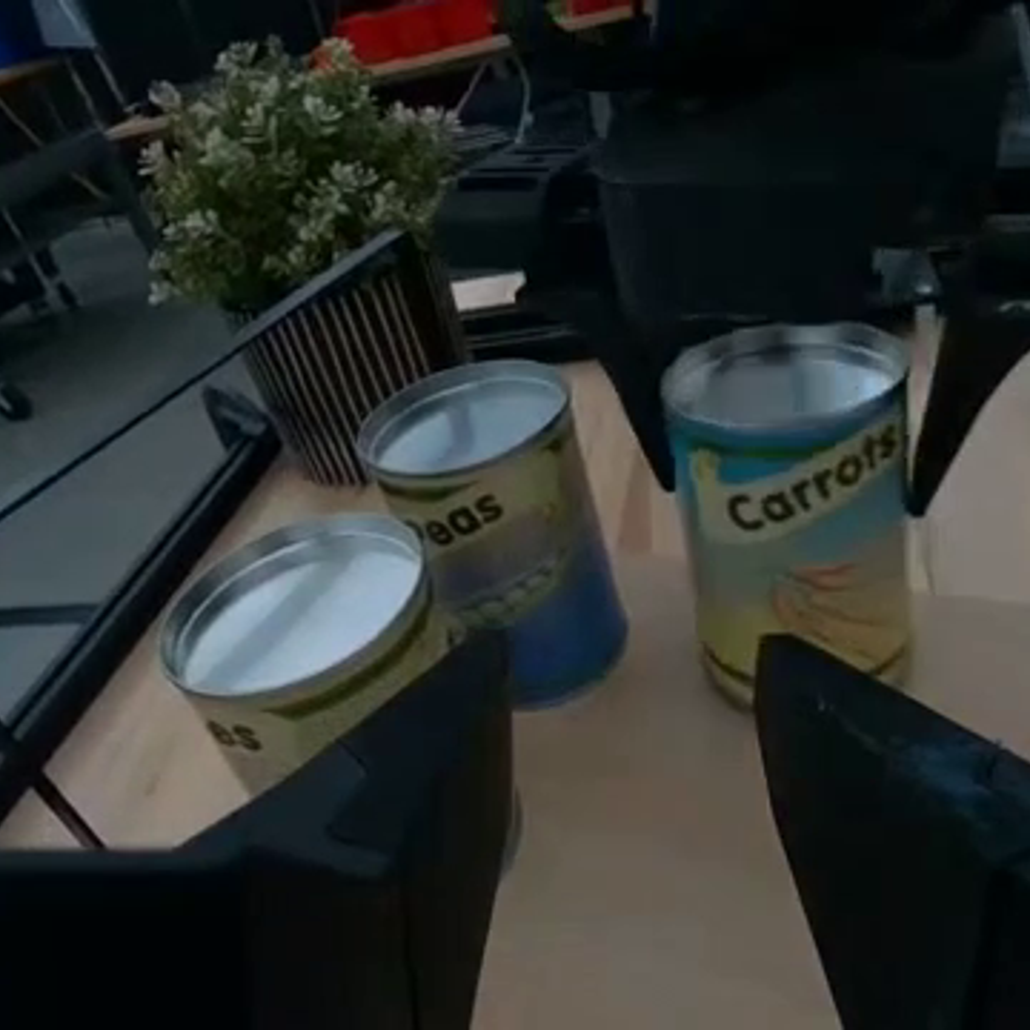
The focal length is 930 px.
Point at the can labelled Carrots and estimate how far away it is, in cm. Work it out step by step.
Position in the image: (793, 502)
Endpoints: (686, 527), (901, 497)
Size in the image = sqrt((901 - 686)**2 + (527 - 497)**2) = 217 px
True size ~ 5.9 cm
Depth = focal length * true size / size in the image = 930 * 5.9 / 217 = 25.3 cm
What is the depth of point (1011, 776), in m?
0.071
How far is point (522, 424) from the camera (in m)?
0.276
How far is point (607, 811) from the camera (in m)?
0.278
